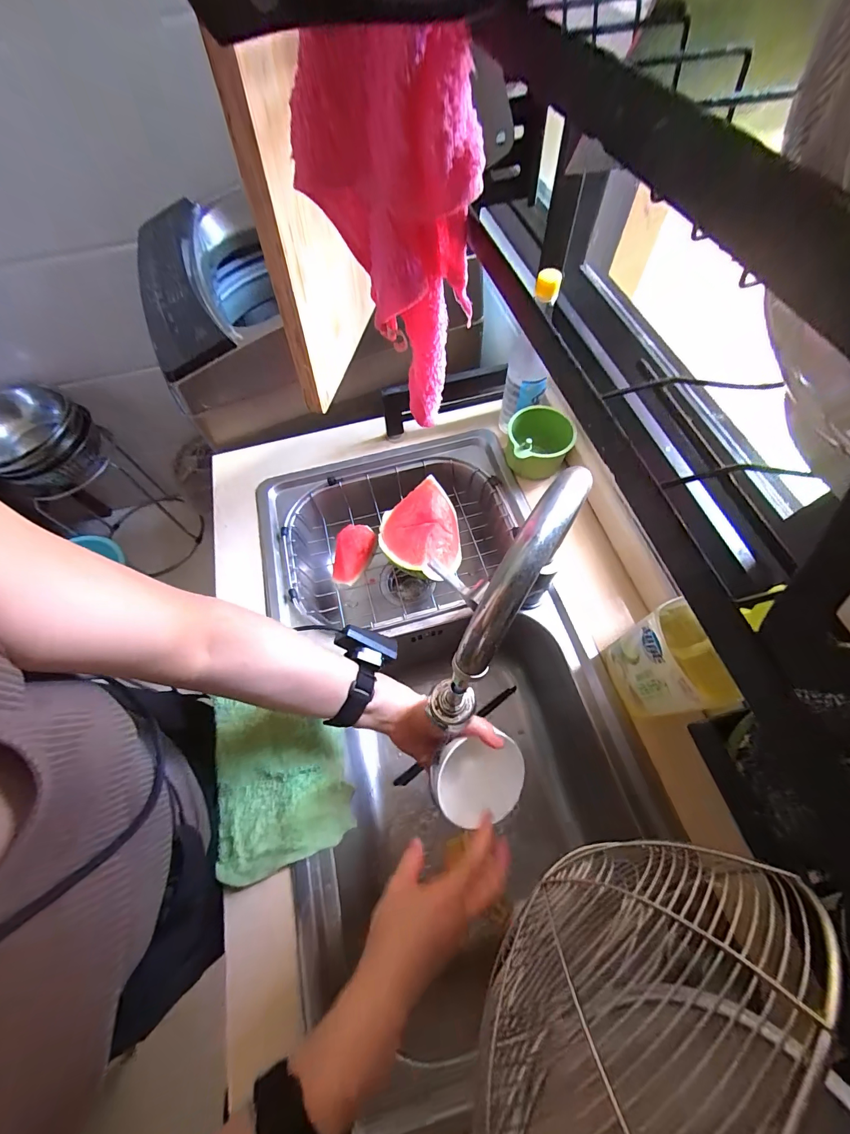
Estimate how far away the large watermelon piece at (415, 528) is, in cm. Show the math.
Edges: (429, 475), (429, 580)
Physical size ≈ 16.0 cm
Apparent size = 580 - 475 = 105 px
Focal length ≈ 390 px
Distance from the camera = focal length × physical size / apparent size = 390 × 16.0 / 105 = 59.4 cm
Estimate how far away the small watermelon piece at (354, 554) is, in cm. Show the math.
Edges: (359, 524), (350, 586)
Physical size ≈ 9.9 cm
Apparent size = √((359 - 350)² + (586 - 524)²) = 63 px
Distance from the camera = focal length × physical size / apparent size = 390 × 9.9 / 63 = 61.3 cm
